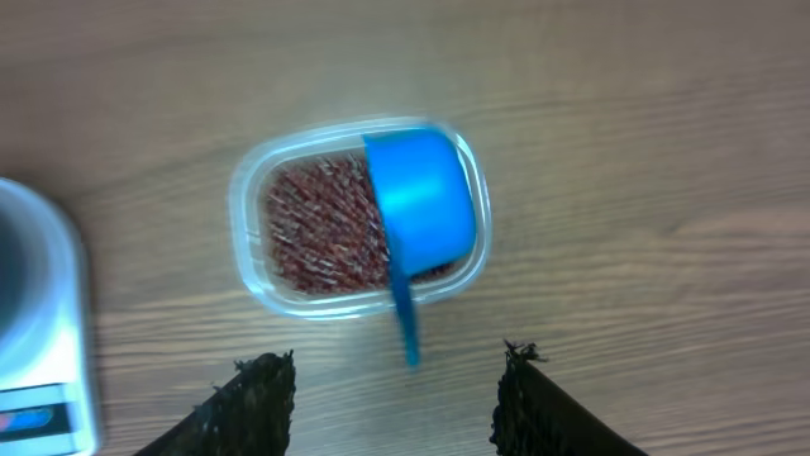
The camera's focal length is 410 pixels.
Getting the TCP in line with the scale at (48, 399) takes twenty-six centimetres to the left and seventeen centimetres down.
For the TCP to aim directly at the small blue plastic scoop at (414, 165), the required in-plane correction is one centimetre to the right and one centimetre up.
